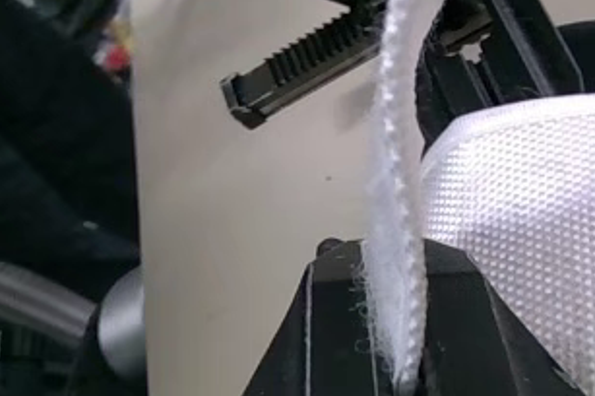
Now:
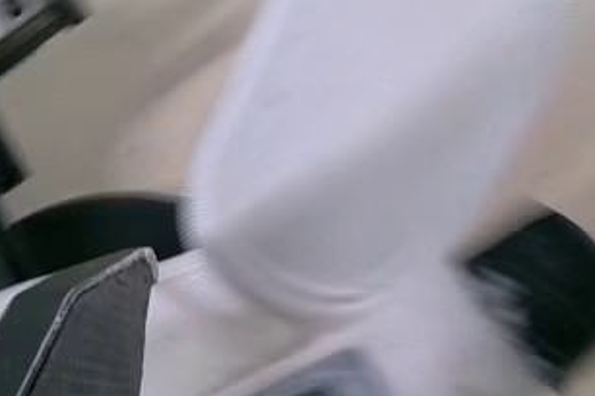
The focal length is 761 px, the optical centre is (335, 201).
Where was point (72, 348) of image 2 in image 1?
on the gripper
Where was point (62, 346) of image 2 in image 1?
on the gripper
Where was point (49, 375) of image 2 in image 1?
on the gripper
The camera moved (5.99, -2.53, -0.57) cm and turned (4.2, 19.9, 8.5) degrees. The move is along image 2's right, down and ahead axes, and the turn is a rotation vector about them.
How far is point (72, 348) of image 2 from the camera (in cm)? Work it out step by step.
In image 1: it moves with the camera, so can't triangulate
Estimated depth ~ 7.4 cm
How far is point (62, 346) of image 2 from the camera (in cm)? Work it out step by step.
In image 1: it moves with the camera, so can't triangulate
Estimated depth ~ 7.2 cm
